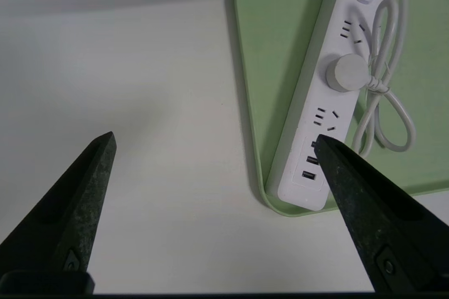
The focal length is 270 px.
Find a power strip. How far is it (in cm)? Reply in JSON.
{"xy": [321, 109], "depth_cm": 24.2}
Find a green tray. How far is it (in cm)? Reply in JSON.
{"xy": [275, 21], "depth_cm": 27.0}
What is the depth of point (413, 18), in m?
0.284
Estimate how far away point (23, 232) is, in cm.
7.0
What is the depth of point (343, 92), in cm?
24.3
